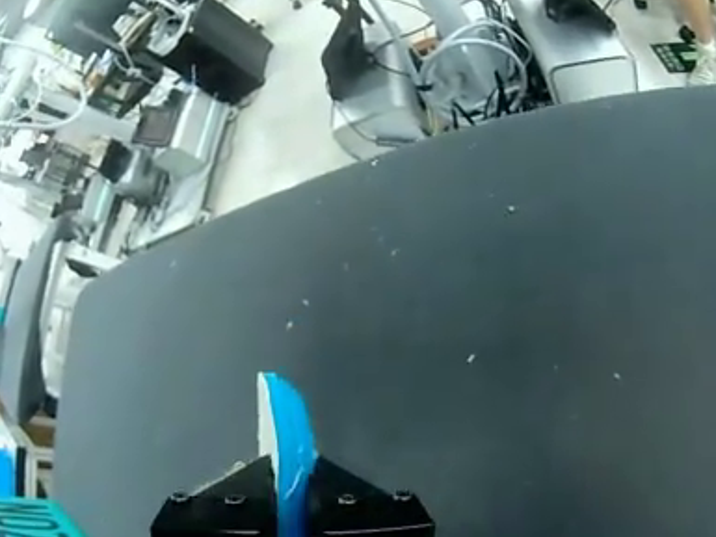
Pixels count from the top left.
From where the picture was taken, the spot at pixel column 231, row 515 is about 74 mm away.
Seen from the camera, the spot at pixel column 157, row 225 lies at a depth of 1971 mm.
Measured from the camera, the spot at pixel column 510, row 229 is 185 mm away.
The estimated depth of the spot at pixel column 203, row 298 from the camera is 309 mm.
